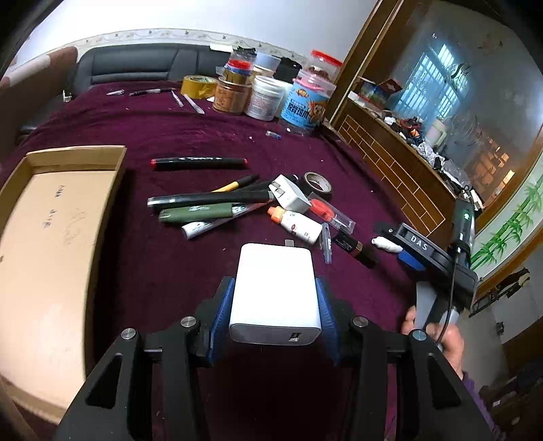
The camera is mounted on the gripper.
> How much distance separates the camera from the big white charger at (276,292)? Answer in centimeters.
9.9
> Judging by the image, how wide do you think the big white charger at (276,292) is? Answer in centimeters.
4.2
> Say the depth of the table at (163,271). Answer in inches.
6.9
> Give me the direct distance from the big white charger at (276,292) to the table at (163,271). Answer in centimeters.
13.0
